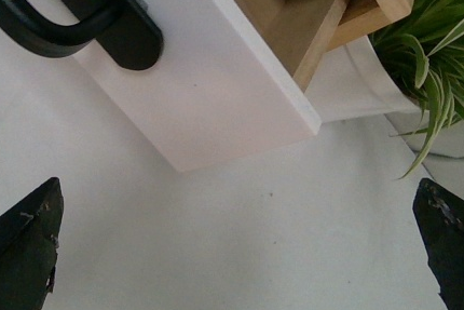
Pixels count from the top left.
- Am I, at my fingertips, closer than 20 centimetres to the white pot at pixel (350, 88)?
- no
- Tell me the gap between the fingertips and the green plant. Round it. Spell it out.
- thirty-three centimetres
